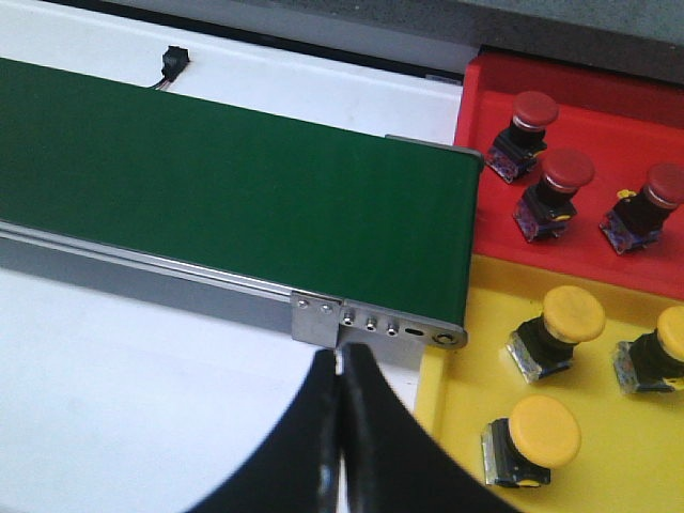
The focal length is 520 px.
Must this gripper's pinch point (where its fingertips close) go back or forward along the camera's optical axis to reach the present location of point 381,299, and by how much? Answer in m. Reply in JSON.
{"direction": "forward", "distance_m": 0.215}

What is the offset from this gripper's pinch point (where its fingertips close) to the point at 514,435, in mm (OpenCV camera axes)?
(91, 70, 167)

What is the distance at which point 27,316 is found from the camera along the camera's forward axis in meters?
0.387

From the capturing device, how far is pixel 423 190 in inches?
15.17

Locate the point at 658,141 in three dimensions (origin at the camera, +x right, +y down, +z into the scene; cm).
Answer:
(31.6, -10.1, 52.4)

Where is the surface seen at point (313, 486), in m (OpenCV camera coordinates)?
(-0.003, 0.030, 0.065)

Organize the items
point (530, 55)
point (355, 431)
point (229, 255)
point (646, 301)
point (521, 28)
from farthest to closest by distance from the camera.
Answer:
point (530, 55)
point (521, 28)
point (646, 301)
point (229, 255)
point (355, 431)

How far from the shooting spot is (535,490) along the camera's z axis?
336 mm

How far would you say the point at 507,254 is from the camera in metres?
0.403

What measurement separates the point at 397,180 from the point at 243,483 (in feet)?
1.106

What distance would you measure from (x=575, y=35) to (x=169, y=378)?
0.447 meters

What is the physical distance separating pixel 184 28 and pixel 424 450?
0.610 meters

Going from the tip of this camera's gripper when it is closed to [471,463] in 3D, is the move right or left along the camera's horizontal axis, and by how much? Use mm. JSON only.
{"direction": "right", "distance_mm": 83}

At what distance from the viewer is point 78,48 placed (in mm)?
562

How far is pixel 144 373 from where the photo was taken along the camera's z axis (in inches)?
14.45

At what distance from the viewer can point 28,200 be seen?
35.8 centimetres

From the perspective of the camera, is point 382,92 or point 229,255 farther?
point 382,92

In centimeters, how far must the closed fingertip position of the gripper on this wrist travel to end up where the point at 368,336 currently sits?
27.7

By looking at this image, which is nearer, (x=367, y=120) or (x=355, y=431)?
(x=355, y=431)

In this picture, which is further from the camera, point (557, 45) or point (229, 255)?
point (557, 45)

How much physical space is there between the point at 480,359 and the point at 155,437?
0.229 m

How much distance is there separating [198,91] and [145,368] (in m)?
0.292

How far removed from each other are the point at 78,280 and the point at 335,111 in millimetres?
281

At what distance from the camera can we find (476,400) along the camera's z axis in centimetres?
36.7

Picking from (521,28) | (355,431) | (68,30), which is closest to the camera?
(355,431)

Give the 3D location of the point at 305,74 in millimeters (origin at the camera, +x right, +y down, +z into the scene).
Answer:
(-35, -179, 557)

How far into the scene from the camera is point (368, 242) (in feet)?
1.171
